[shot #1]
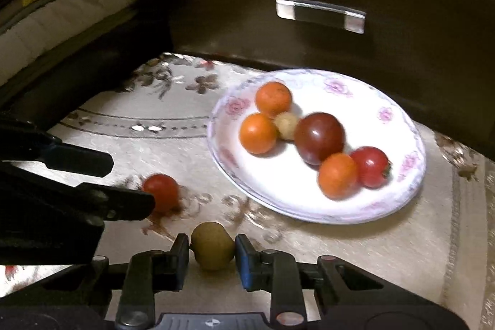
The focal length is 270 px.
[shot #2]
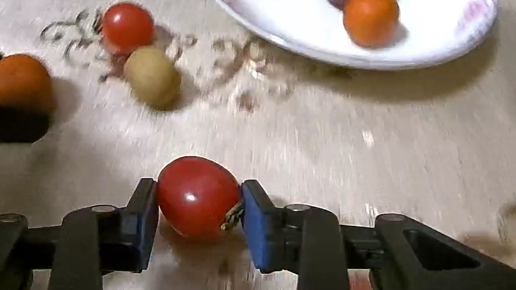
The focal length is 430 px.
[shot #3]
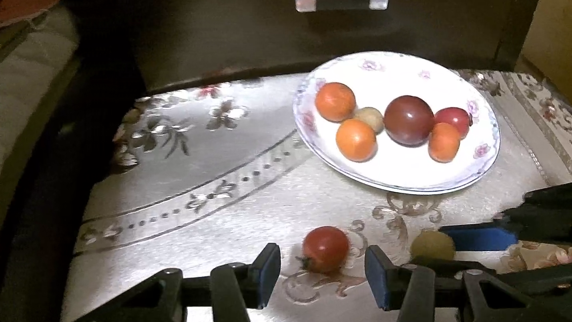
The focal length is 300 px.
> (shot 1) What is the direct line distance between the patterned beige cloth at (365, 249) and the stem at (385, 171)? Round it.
About 6 cm apart.
